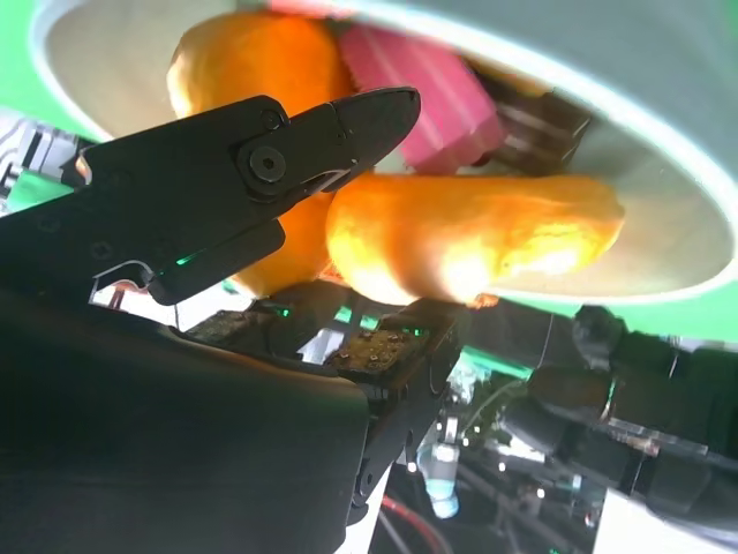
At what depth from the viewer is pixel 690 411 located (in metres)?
0.191

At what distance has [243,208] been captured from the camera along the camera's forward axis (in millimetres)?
79

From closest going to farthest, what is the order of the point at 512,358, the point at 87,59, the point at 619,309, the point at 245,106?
1. the point at 245,106
2. the point at 87,59
3. the point at 619,309
4. the point at 512,358

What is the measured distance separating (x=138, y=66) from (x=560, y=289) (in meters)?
0.188

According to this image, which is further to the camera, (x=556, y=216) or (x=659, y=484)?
(x=659, y=484)

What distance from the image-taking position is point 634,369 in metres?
0.210

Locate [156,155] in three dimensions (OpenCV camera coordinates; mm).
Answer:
(-34, -19, 69)

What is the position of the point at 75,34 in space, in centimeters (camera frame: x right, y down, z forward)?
(-7.6, -6.2, 11.3)

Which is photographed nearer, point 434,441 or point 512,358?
point 512,358

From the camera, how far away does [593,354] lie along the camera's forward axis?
229 millimetres

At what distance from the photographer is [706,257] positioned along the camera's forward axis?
136 mm

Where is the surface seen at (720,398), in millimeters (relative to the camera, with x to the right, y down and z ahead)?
(149, 53, 191)

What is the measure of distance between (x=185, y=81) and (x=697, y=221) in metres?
0.164

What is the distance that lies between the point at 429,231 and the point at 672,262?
9.8 cm

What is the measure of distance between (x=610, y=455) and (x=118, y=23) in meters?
0.263

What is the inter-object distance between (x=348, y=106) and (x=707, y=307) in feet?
1.615

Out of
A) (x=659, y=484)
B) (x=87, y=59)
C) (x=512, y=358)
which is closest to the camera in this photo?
(x=87, y=59)

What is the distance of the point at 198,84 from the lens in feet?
0.416

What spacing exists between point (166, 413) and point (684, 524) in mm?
238

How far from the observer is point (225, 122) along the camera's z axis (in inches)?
2.99

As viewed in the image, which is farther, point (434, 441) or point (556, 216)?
point (434, 441)

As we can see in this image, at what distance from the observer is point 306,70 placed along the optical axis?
13.8cm

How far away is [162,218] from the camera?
70 mm
